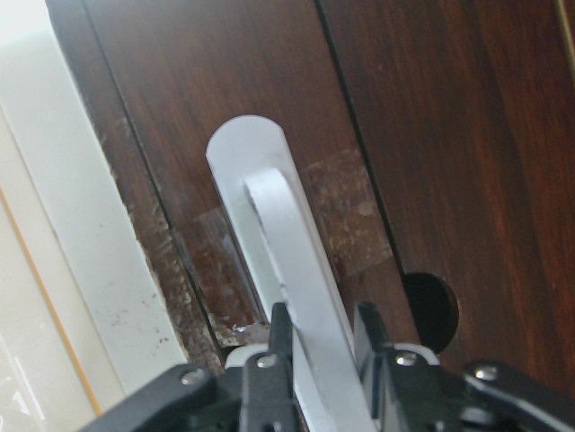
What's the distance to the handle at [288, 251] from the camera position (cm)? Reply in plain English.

The camera is 12.8 cm from the handle at [288, 251].

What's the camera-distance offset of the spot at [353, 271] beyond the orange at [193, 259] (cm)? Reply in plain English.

I don't see an orange.

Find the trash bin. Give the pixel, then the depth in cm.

No trash bin in view, so I can't say.

